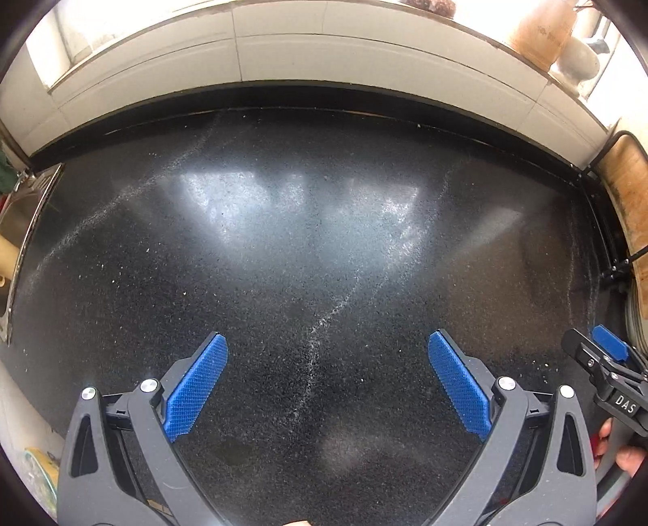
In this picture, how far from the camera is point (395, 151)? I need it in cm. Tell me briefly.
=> Measured from the camera, point (395, 151) is 31 centimeters away.
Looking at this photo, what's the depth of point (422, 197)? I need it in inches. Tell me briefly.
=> The distance between the lens and point (422, 197) is 11 inches.
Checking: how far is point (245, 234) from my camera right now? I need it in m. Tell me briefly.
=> The depth of point (245, 234) is 0.25 meters.
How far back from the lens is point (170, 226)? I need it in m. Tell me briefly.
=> The distance between the lens and point (170, 226) is 0.25 meters.
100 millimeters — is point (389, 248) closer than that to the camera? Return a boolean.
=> False
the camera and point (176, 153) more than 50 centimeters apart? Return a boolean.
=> False
